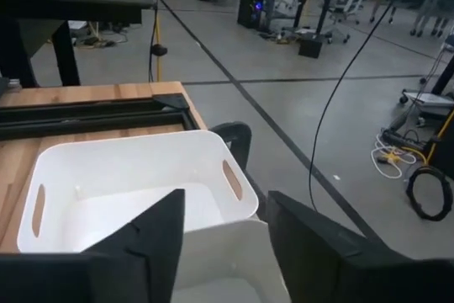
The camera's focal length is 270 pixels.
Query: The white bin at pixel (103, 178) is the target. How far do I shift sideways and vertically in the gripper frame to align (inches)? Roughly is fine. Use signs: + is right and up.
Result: [-5, -3]
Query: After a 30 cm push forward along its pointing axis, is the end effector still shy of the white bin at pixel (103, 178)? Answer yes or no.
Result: No
